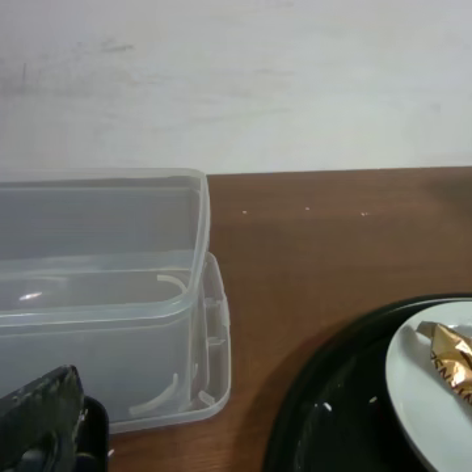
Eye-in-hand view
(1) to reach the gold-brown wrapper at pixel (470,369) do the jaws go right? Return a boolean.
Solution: true
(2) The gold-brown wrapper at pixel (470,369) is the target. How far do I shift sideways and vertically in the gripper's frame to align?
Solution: right by 0.126 meters / down by 0.146 meters
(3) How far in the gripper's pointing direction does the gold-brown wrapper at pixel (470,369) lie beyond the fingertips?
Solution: 0.160 meters
